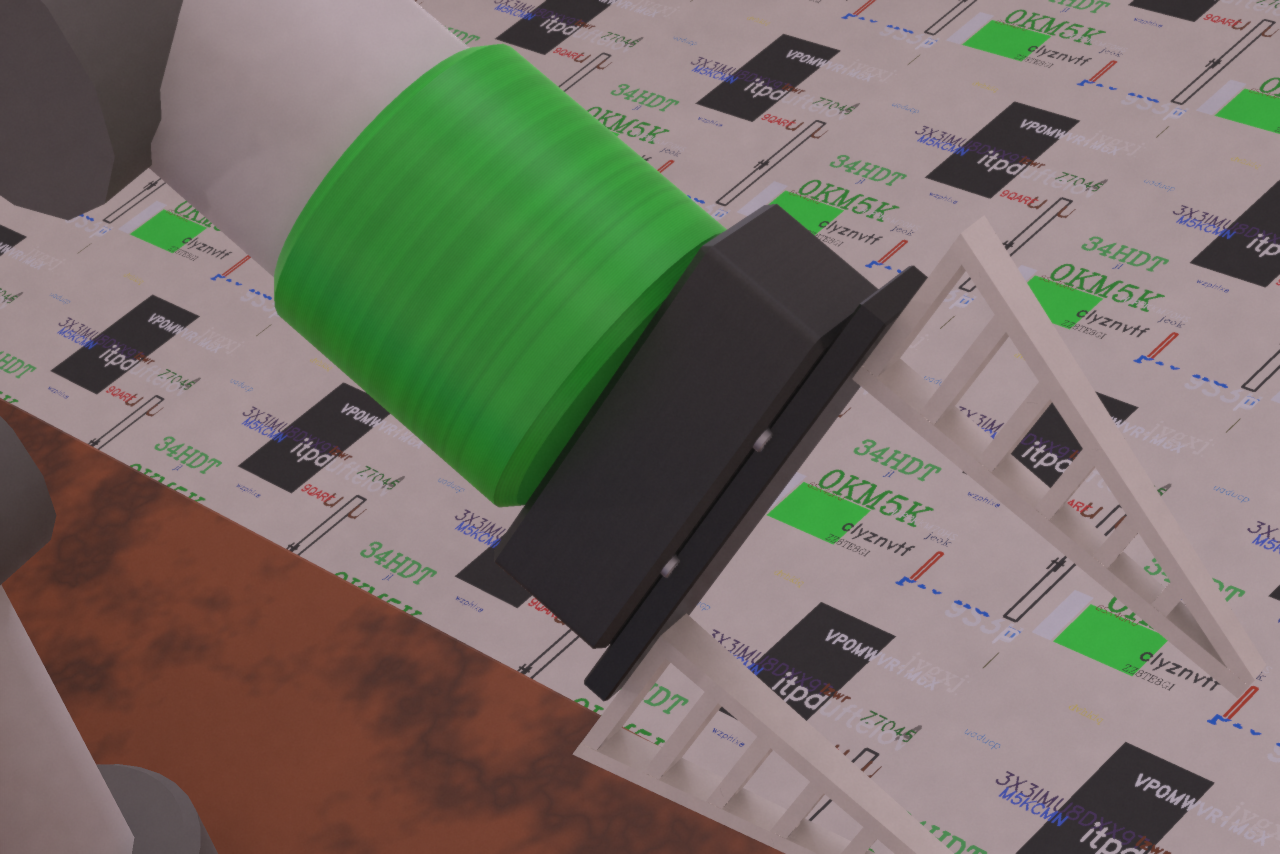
The surface at [249, 792] has a depth from the camera of 1.011 m.
Of the surface at [525, 51] and the surface at [124, 827], the more distant from the viewpoint is the surface at [525, 51].
Of the surface at [723, 156] and the surface at [1049, 397], the one nearer the lens is the surface at [1049, 397].
Relative to the camera, the surface at [1104, 107] is deeper than the surface at [647, 504] by 1.734 m.
